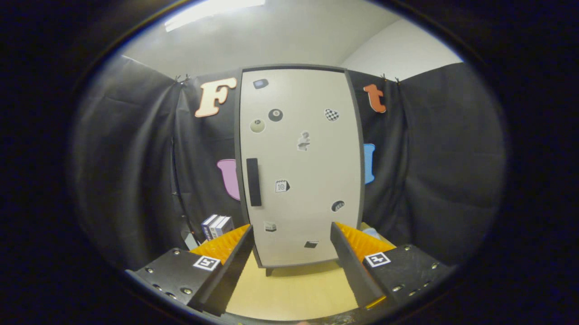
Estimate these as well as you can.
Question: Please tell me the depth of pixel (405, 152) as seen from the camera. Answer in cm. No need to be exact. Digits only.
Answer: 89

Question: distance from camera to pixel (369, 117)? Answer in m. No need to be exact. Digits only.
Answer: 0.90

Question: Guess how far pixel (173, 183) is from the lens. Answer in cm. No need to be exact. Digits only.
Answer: 76

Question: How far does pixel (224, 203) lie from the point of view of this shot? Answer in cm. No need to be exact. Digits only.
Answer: 85

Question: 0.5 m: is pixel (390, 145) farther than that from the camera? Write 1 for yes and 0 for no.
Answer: 1

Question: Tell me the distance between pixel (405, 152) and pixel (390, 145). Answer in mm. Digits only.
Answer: 156

